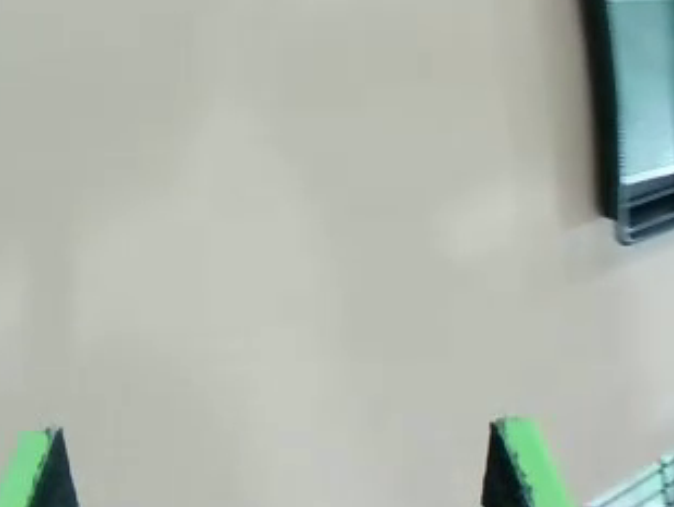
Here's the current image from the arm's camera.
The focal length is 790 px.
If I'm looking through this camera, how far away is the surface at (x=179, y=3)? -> 13.1 in.
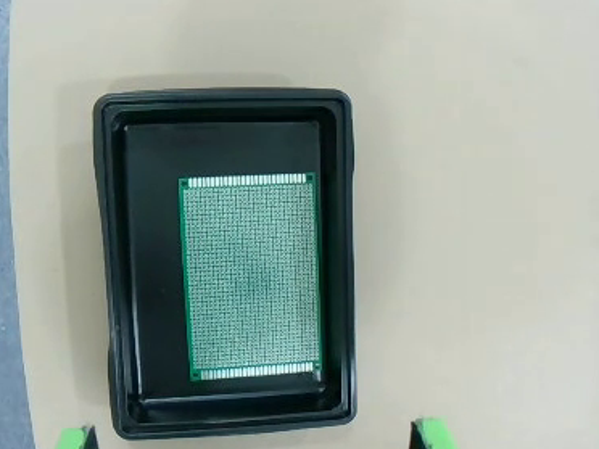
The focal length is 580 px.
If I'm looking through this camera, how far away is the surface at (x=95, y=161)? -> 11.4 in.
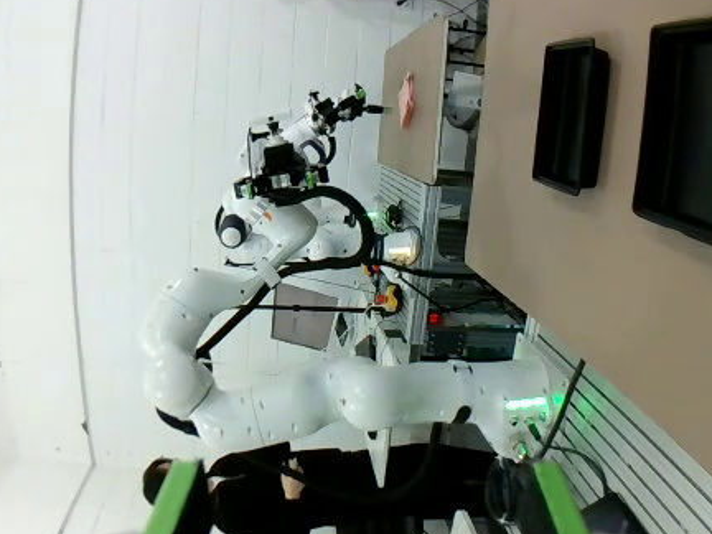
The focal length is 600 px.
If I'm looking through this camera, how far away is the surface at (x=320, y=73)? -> 128.5 in.
